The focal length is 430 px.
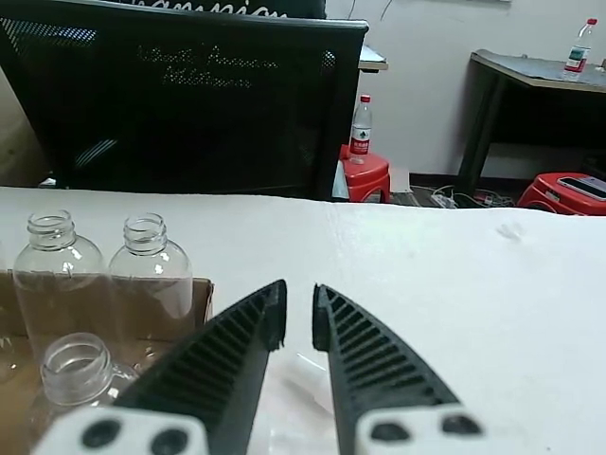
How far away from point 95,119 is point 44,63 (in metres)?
0.090

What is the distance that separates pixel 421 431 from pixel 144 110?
611mm

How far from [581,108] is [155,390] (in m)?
2.466

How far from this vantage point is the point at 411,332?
33.2 cm

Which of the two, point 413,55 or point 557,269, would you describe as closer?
point 557,269

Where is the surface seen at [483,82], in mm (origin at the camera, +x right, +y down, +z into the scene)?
(878, -733, 2168)

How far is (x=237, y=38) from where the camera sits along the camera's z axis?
0.515 meters

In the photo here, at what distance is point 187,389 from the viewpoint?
8.8 centimetres

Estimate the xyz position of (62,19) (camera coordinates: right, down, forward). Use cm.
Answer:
(-27.9, -23.5, 47.9)

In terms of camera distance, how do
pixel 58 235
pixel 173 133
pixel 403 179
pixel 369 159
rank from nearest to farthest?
pixel 58 235 → pixel 173 133 → pixel 369 159 → pixel 403 179

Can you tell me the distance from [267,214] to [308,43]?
0.776 ft

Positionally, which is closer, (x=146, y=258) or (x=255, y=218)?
(x=146, y=258)

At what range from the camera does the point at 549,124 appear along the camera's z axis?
2113mm

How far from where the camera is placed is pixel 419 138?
2.315 meters

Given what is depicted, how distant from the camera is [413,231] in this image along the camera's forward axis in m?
0.460

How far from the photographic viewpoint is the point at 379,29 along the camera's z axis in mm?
2048

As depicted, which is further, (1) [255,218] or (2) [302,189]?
(2) [302,189]

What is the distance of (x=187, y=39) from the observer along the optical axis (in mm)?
511

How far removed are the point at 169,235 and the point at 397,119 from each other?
203.7 centimetres

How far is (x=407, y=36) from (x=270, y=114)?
1.703m

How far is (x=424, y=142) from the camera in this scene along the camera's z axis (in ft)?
7.625

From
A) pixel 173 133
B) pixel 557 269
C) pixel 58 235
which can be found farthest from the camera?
pixel 173 133

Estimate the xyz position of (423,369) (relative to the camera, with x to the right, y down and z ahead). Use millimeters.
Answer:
(25, 31, 93)
